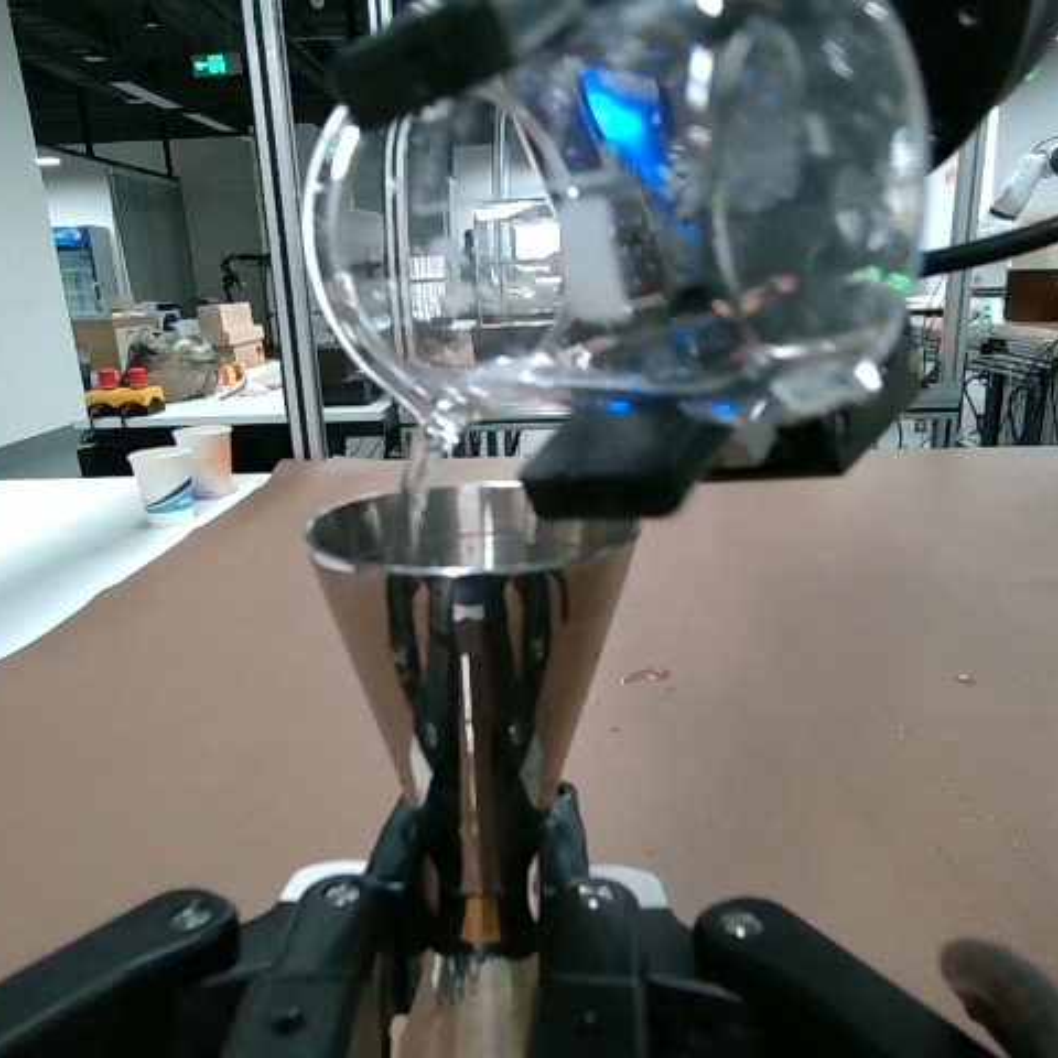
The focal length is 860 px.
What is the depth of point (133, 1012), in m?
0.098
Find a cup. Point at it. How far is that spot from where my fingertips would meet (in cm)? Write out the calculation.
Where the fingertips would meet: pixel (488, 861), depth ~ 16.4 cm
Cup: pixel (210, 441), depth ~ 109.4 cm
Ahead = object depth - fingertip depth = 109.4 - 16.4 = 93.0 cm
Right of the fingertips ~ -41.6 cm
Down from the fingertips ~ -18.6 cm
Total distance = sqrt(ahead**2 + right**2 + down**2) = sqrt(93.0**2 + (-41.6)**2 + (-18.6)**2) = 103.6 cm
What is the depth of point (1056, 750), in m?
0.463
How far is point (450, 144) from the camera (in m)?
0.114
